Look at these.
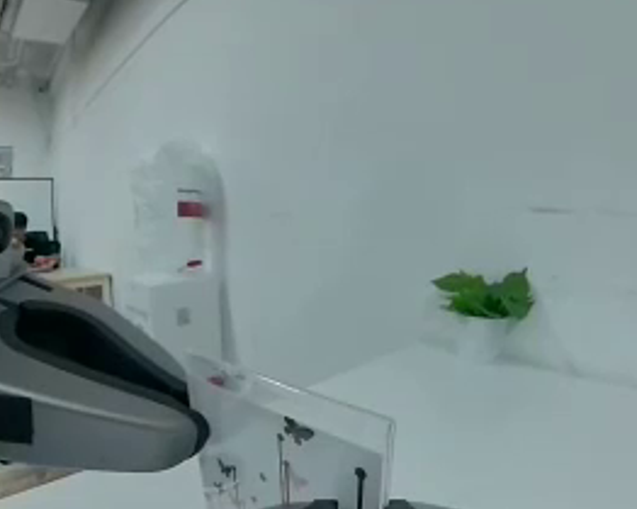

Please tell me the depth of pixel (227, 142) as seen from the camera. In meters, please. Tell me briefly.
Roughly 1.32 m.
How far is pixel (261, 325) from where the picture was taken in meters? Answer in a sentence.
The camera is 1.22 m from pixel (261, 325).
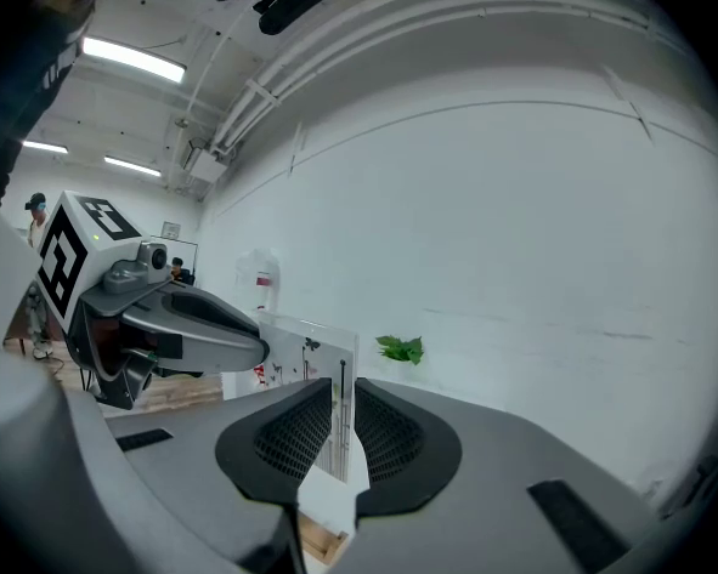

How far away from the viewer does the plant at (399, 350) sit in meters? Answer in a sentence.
I'd estimate 0.69 m.
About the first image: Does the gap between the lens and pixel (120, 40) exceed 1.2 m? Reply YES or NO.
YES.
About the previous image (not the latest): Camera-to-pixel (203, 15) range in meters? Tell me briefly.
Around 1.48 m.
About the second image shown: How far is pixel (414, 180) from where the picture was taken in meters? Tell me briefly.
0.79 m from the camera.
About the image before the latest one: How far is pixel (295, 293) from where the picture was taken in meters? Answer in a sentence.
That's 1.09 m.
